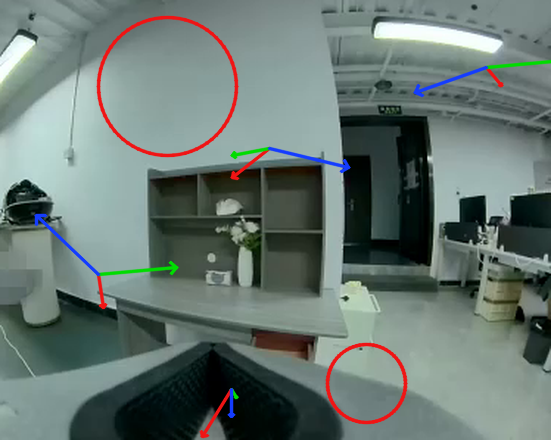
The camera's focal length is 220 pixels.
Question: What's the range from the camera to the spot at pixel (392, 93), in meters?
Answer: 2.996

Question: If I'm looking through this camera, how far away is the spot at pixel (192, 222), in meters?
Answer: 1.126

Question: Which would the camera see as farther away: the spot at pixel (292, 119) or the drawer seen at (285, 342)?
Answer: spot at pixel (292, 119)

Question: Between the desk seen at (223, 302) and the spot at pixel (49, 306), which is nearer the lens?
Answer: desk seen at (223, 302)

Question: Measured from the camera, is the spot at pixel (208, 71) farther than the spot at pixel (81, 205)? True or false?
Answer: False

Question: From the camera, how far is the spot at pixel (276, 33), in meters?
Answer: 1.051

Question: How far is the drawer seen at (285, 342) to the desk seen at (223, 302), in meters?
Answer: 0.275

